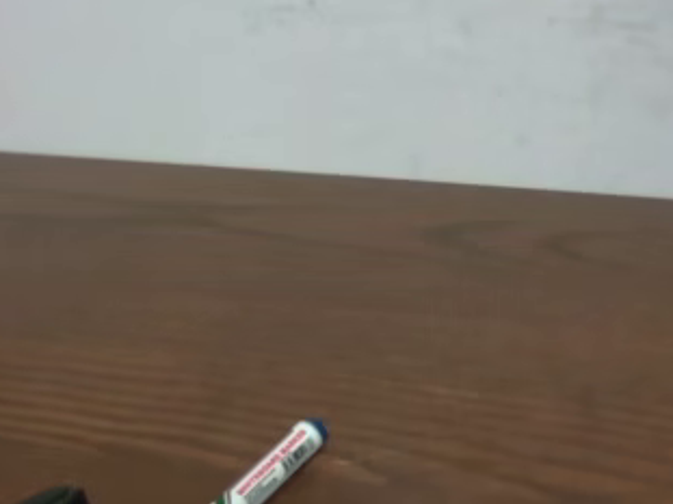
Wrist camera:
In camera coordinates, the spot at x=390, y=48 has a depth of 575 mm.
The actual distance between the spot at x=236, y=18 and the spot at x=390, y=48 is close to 129 mm.
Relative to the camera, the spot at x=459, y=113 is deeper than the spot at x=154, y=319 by 140 mm.
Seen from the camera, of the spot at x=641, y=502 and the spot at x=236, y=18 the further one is the spot at x=236, y=18.
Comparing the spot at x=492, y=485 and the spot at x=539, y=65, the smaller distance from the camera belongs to the spot at x=492, y=485.
